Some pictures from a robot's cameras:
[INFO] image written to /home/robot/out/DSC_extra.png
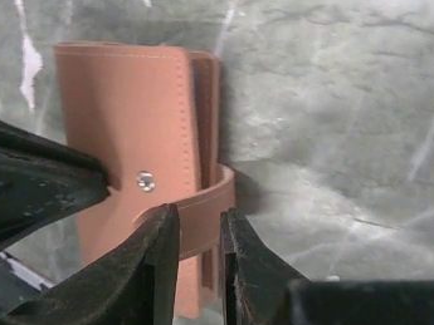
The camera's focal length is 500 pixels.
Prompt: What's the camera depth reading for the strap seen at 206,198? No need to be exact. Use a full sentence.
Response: The distance from the camera to the strap seen at 206,198 is 16 cm.

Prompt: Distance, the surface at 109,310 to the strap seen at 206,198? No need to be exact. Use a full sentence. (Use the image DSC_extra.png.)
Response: The strap seen at 206,198 lies at a distance from the surface at 109,310 of about 9 cm.

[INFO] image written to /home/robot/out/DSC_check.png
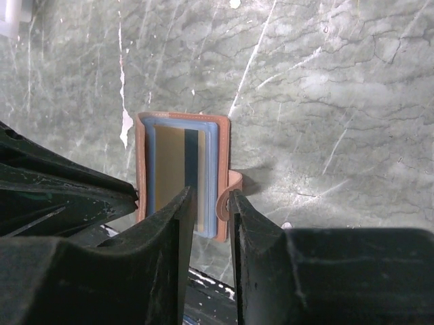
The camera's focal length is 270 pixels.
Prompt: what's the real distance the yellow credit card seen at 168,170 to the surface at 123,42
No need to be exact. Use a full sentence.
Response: Measured point to point, the yellow credit card seen at 168,170 and the surface at 123,42 are 12 cm apart.

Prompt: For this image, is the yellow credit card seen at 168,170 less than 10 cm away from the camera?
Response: No

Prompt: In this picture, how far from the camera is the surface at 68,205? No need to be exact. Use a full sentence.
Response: The surface at 68,205 sits 16 cm from the camera.

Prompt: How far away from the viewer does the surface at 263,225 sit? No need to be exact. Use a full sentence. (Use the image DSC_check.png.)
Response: Looking through the camera, the surface at 263,225 is about 9 cm away.

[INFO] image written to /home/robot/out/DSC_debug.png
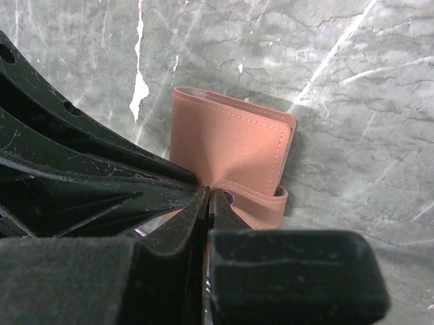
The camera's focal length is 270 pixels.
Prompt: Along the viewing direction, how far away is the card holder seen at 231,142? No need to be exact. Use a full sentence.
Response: The photo places the card holder seen at 231,142 at a depth of 14 cm.

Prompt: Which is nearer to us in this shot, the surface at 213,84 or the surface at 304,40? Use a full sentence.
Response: Of the surface at 213,84 and the surface at 304,40, nearest the camera position is the surface at 304,40.

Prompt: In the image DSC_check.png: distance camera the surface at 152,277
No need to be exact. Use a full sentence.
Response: From the lens, the surface at 152,277 is about 6 cm away.

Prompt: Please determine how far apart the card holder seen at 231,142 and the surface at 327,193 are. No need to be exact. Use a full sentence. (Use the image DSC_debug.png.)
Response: A straight line from the card holder seen at 231,142 to the surface at 327,193 would be 6 cm long.

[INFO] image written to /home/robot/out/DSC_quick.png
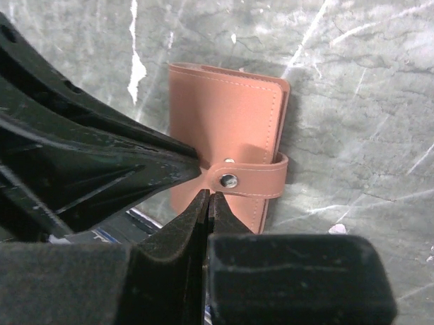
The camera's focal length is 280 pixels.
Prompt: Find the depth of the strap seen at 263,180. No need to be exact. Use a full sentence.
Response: The camera is separated from the strap seen at 263,180 by 15 cm.

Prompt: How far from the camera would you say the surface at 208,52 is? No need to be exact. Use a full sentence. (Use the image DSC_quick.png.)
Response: The distance from the camera to the surface at 208,52 is 17 cm.

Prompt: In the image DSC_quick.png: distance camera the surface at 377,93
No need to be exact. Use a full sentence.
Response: Looking through the camera, the surface at 377,93 is about 13 cm away.

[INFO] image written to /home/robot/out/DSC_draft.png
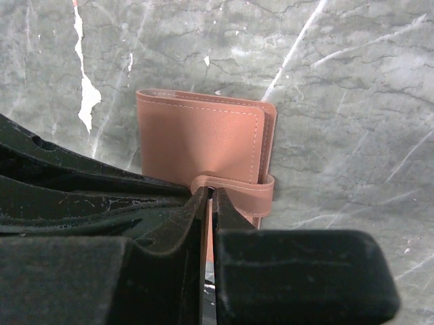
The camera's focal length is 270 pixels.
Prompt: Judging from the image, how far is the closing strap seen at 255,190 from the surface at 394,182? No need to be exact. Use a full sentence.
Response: Measured in 3D, the distance from the closing strap seen at 255,190 to the surface at 394,182 is 7 cm.

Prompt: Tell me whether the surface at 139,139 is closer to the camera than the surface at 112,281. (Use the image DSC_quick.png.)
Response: No

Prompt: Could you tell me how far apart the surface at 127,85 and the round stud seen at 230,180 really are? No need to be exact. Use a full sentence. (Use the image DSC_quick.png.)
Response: Between the surface at 127,85 and the round stud seen at 230,180, the distance is 12 cm.

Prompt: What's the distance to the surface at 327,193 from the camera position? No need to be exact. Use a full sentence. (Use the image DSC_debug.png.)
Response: The surface at 327,193 has a depth from the camera of 14 cm.

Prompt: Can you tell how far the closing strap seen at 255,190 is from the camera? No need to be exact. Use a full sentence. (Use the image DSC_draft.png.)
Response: Measured from the camera, the closing strap seen at 255,190 is 15 cm away.

